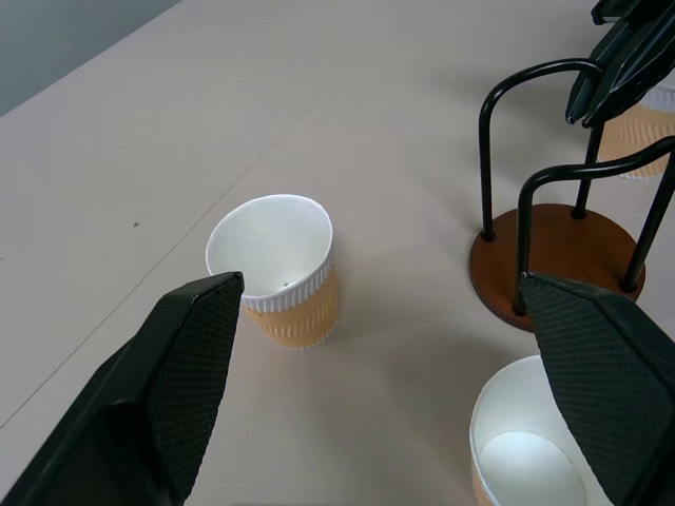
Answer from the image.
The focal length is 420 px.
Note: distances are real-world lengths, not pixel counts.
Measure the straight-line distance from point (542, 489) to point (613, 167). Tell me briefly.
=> ~161 millimetres
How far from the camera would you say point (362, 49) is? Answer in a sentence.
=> I'd estimate 504 millimetres.
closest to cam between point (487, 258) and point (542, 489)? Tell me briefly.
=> Looks like point (542, 489).
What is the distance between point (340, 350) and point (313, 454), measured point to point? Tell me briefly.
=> Approximately 67 millimetres.
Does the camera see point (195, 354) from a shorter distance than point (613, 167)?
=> Yes.
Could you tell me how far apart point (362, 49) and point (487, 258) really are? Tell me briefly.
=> About 339 millimetres apart.
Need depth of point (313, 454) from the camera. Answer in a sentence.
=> It's about 242 millimetres away.
